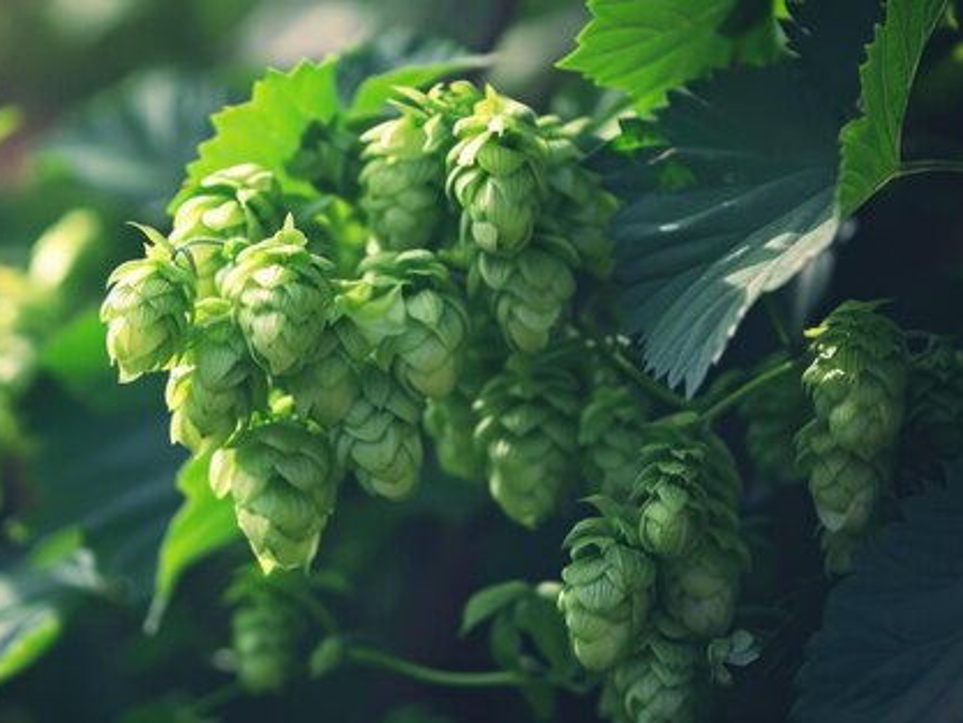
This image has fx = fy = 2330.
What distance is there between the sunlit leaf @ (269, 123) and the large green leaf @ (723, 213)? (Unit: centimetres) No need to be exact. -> Roughly 12 centimetres.
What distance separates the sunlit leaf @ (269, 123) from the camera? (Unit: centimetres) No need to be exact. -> Roughly 58 centimetres.
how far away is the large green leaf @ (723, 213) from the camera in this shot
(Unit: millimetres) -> Roughly 546 millimetres.
